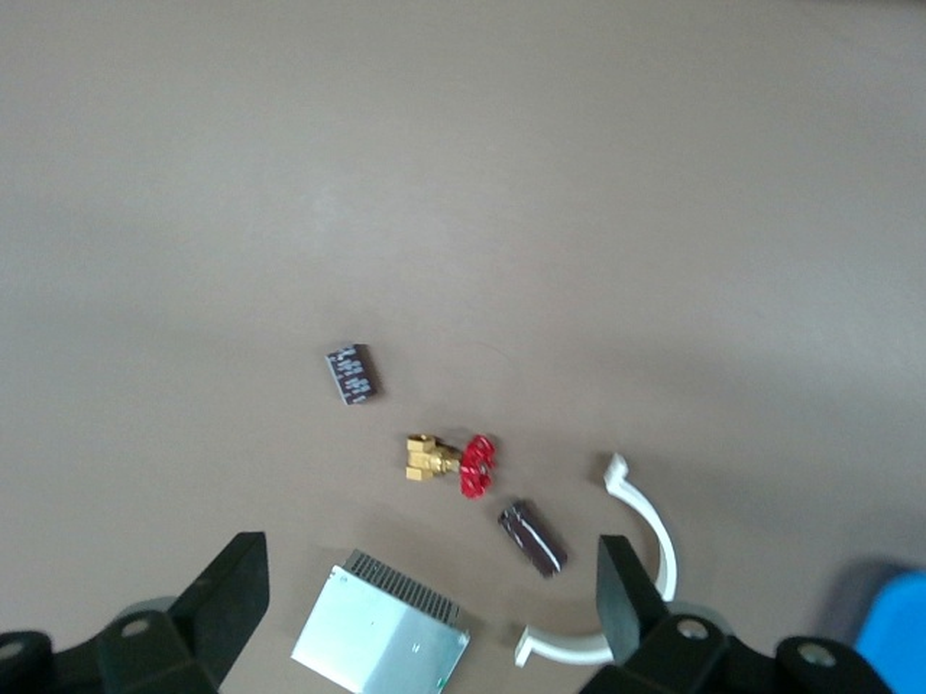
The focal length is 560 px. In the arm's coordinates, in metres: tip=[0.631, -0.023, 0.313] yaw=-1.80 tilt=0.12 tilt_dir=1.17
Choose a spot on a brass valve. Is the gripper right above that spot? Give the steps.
Brass valve: pixel (431, 459)
Spot straight below the gripper: (499, 400)
Offset right in the picture ≈ -0.055 m
Offset up in the picture ≈ -0.046 m
Picture right, in the arm's axes = (cos(yaw), sin(yaw)) = (cos(-1.80), sin(-1.80)) = (-0.227, -0.974)
Picture up, in the arm's axes = (-sin(yaw), cos(yaw)) = (0.974, -0.227)
Move = offset right × picture right + offset up × picture up = -0.055 × (-0.227, -0.974) + (-0.046) × (0.974, -0.227) = (-0.032, 0.064) m
New position = tip + move = (0.631, -0.023) + (-0.032, 0.064) = (0.599, 0.041) m
Distance to move = √((-0.032)² + 0.064²) = 0.072 m
Lined up (within 0.02 m)? 0.072 ≥ 0.02, so no
